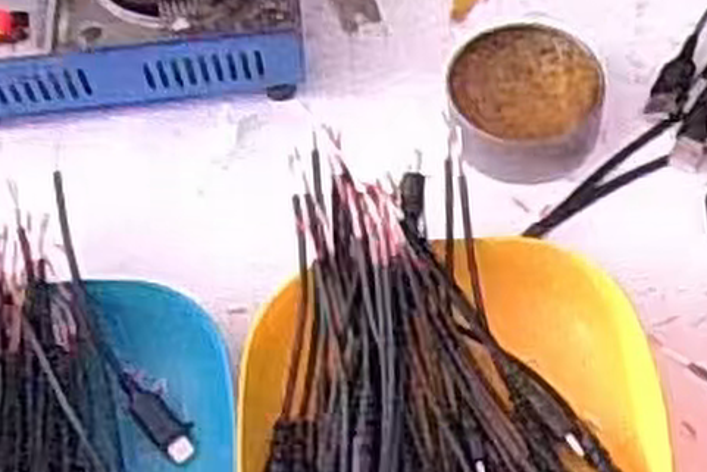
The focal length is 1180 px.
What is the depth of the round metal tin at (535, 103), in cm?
48.7
